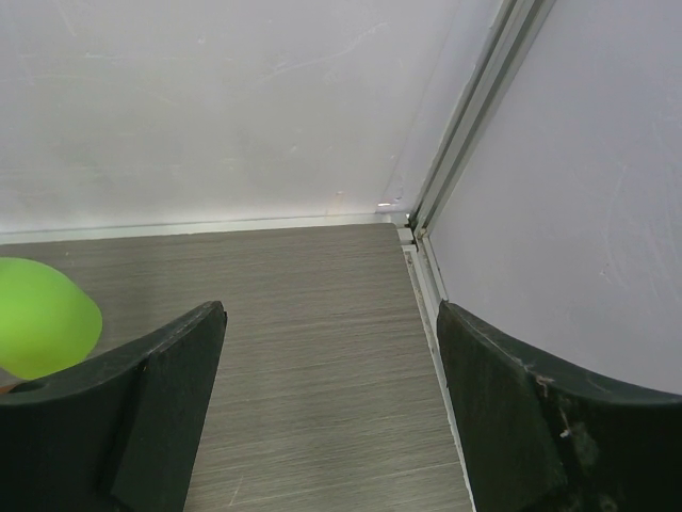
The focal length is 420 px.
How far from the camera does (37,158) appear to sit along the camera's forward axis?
0.45 m

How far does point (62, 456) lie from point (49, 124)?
465 millimetres

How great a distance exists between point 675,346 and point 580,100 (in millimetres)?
200

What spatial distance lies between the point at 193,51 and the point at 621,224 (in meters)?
0.39

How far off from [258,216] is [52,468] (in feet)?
1.77

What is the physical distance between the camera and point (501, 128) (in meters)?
0.45

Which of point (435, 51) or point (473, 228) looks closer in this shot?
point (435, 51)

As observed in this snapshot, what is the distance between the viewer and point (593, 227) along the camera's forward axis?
336 mm

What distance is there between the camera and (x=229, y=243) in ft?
1.82

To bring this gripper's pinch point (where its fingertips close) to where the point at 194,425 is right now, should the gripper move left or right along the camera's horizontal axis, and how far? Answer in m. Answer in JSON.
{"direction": "left", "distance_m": 0.038}

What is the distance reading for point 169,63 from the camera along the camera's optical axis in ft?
1.26

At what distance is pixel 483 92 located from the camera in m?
0.44

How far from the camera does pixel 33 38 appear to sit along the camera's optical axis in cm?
34.9

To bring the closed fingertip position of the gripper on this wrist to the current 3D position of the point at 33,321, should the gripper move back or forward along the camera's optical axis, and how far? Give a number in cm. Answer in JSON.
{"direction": "forward", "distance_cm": 14.2}

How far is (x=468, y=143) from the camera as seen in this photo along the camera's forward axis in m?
0.50

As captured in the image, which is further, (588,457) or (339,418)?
(339,418)

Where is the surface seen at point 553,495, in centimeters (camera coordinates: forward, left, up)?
(7.2, -3.8, -4.1)

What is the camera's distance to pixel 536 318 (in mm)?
410

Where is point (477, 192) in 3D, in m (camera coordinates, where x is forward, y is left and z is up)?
(0.501, -0.171, 0.082)

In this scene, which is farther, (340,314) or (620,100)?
(340,314)

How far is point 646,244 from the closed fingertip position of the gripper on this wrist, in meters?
0.26

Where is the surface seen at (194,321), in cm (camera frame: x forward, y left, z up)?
(12.1, 4.1, -1.8)

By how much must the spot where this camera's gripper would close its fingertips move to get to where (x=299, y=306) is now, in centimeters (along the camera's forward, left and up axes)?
(37.1, 4.2, -3.9)

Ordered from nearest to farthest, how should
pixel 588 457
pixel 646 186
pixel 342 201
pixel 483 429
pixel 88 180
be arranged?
1. pixel 588 457
2. pixel 483 429
3. pixel 646 186
4. pixel 88 180
5. pixel 342 201

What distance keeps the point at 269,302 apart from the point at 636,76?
413 millimetres

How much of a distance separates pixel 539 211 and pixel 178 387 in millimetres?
381

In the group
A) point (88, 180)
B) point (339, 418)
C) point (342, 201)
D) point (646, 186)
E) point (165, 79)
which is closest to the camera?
point (646, 186)
